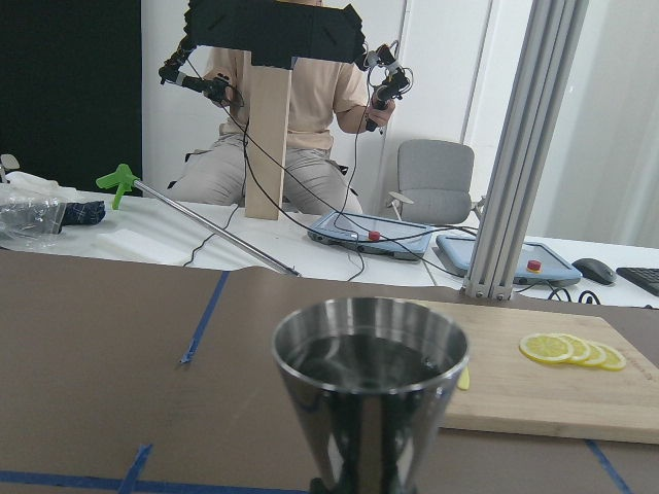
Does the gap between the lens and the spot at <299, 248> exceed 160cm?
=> no
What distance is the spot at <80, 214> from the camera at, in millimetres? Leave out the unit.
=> 1103
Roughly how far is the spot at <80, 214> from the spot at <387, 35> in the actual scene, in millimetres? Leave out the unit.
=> 1839
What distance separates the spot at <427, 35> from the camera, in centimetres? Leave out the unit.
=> 239.4
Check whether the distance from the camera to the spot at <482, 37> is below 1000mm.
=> no
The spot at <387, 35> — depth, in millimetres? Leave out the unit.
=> 2391
